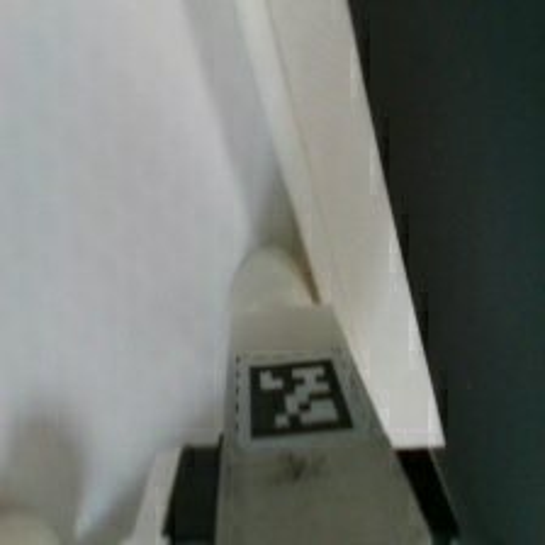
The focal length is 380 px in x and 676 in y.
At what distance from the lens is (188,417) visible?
0.156 meters

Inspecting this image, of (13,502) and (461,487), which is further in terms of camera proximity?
(461,487)

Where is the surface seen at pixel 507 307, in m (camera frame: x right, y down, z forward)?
(0.105, 0.010, 0.176)

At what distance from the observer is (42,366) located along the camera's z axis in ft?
0.468

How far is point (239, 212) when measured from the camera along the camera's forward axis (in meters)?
0.144

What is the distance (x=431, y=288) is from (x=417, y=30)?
61mm

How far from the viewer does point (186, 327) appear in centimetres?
14.9

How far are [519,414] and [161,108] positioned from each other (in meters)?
0.183

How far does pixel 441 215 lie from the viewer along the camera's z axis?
162mm

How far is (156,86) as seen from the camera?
13.2 cm

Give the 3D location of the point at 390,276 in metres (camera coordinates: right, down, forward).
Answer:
(0.039, 0.002, 0.131)

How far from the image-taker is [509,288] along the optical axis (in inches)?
6.87

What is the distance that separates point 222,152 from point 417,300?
0.091 m

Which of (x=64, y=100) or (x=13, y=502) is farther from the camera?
(x=13, y=502)

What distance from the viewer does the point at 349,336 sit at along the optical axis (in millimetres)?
133

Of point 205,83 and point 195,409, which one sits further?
point 195,409

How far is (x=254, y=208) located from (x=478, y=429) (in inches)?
4.99

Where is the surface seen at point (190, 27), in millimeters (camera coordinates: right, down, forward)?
(-29, -46, 130)

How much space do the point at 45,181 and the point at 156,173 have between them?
37 millimetres

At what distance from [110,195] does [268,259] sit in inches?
2.25

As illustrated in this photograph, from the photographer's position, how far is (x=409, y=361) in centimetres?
13.8

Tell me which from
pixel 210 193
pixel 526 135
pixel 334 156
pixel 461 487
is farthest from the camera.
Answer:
pixel 461 487

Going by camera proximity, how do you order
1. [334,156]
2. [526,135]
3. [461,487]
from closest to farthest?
1. [334,156]
2. [526,135]
3. [461,487]
